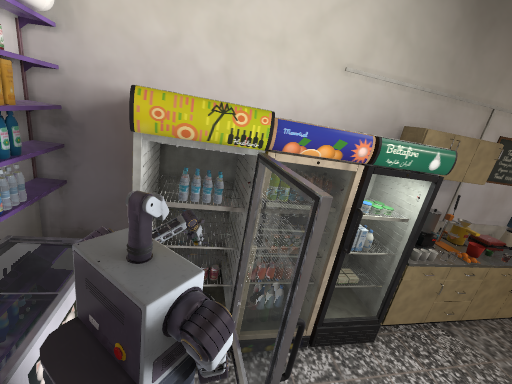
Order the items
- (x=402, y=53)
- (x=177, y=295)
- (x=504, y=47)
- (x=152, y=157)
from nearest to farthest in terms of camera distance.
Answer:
1. (x=177, y=295)
2. (x=152, y=157)
3. (x=402, y=53)
4. (x=504, y=47)

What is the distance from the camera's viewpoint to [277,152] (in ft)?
4.987

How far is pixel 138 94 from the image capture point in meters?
1.144

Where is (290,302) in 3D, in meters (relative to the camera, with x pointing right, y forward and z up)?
(0.128, 0.883, -0.409)

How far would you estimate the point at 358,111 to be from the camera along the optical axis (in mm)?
2291

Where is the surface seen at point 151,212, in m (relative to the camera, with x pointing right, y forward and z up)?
(-0.273, 0.624, -0.054)

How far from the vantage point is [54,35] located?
1.637 meters

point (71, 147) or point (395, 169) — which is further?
point (71, 147)

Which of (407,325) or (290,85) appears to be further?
(407,325)

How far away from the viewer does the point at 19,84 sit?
1639mm

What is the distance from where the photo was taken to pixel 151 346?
0.569m

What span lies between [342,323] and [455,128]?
2375 millimetres

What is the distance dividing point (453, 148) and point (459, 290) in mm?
1511

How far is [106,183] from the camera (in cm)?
202.9

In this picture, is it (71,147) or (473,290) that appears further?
(473,290)

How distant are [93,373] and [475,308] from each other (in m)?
3.712

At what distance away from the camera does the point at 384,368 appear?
212.0 cm

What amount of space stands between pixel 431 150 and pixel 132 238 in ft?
6.397

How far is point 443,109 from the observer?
2482 mm

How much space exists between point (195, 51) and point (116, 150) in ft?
3.325

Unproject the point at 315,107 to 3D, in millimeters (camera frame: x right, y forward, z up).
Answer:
(546, 2190, 775)

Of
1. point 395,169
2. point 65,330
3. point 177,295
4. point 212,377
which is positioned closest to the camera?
point 177,295

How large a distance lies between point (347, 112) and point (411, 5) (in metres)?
1.002
